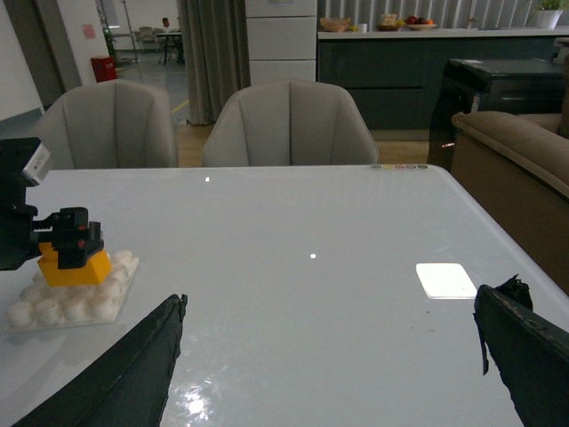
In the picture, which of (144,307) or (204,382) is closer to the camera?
(204,382)

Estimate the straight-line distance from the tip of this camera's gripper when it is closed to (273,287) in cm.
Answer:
40.6

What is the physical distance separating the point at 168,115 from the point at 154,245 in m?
0.518

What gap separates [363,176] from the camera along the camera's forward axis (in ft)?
2.725

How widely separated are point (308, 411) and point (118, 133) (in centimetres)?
92.6

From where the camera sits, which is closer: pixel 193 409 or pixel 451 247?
pixel 193 409

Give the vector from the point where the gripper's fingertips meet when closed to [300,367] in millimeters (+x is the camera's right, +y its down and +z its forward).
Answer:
(10, 141, 284)

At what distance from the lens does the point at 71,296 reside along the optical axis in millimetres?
440

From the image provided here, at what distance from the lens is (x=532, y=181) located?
1.110 meters

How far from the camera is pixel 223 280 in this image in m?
0.513

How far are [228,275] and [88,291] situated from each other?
18.4 cm

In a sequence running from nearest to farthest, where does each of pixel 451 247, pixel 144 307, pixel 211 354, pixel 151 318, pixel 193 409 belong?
pixel 151 318 < pixel 193 409 < pixel 211 354 < pixel 144 307 < pixel 451 247

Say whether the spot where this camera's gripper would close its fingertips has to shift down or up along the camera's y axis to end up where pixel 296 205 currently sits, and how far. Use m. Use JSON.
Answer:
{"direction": "up", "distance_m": 0.048}

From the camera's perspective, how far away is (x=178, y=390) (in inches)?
14.26

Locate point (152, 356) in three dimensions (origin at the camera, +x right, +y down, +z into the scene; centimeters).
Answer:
(-3.0, 3.2, 8.1)

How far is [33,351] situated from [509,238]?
705mm

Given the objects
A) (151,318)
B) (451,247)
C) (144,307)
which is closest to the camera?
(151,318)

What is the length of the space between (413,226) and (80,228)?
1.709 ft

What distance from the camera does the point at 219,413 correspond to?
342 mm

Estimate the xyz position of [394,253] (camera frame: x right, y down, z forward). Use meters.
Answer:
(0.174, 0.058, 0.564)

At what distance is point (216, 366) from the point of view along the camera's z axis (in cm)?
38.7

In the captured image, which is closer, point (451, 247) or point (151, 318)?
point (151, 318)

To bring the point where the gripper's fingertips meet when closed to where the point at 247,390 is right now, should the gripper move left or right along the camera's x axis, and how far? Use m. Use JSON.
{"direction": "left", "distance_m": 0.046}

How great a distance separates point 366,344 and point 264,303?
0.141 meters

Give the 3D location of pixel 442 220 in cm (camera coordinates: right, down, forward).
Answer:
(29.1, 0.4, 65.3)

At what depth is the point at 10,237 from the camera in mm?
305

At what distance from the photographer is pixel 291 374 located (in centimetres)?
37.8
